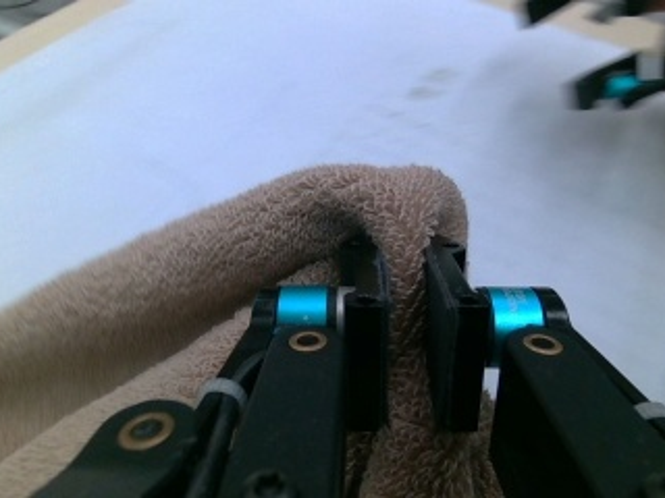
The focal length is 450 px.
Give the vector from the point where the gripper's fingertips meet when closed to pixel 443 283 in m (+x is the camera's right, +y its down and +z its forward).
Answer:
(0.006, -0.001, -0.027)

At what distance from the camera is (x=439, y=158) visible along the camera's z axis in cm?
31.4

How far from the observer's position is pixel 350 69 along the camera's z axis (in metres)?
0.38

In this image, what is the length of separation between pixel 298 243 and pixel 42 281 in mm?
204

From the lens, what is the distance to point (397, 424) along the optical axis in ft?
0.30

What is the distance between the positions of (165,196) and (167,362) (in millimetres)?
179

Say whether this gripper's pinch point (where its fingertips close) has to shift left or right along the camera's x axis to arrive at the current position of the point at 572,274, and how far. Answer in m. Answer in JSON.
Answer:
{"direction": "right", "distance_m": 0.126}

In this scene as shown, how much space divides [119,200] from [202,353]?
19.9 centimetres

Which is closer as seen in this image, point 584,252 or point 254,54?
point 584,252

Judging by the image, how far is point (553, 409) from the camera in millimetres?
55

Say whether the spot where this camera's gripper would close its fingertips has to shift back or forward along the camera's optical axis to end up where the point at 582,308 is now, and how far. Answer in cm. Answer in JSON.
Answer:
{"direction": "forward", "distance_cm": 13.3}

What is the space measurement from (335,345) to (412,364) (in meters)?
0.03

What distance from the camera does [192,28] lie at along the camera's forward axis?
0.41 meters

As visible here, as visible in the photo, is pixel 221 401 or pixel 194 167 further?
pixel 194 167

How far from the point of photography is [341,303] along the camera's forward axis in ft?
0.27

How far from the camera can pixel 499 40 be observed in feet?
1.30

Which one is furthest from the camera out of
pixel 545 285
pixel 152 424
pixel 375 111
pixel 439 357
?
pixel 375 111

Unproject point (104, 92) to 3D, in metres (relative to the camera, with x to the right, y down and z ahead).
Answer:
(-0.174, -0.120, 0.352)

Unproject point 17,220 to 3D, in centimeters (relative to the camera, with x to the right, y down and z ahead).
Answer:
(-18.9, -1.7, 28.0)

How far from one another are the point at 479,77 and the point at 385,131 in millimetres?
106

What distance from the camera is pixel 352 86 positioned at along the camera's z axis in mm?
362

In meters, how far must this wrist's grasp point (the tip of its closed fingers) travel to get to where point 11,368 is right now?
0.11

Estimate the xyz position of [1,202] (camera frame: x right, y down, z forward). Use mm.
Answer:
(-205, -29, 288)

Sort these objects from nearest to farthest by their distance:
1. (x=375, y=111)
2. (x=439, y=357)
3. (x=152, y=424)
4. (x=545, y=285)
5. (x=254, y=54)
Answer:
(x=152, y=424), (x=439, y=357), (x=545, y=285), (x=375, y=111), (x=254, y=54)

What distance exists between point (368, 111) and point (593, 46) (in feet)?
0.74

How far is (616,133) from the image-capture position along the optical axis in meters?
0.33

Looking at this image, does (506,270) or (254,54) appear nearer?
(506,270)
